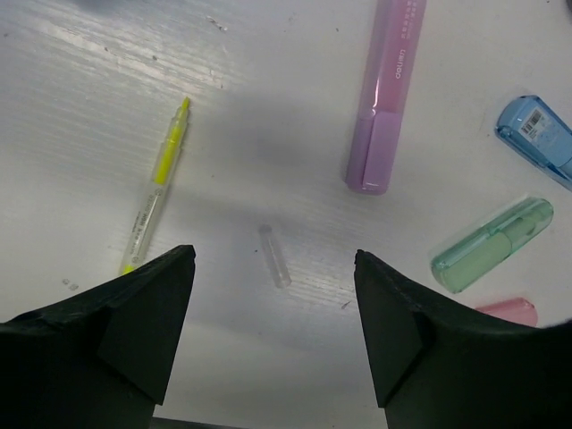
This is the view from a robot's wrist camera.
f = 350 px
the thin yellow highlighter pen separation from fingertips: 81 mm
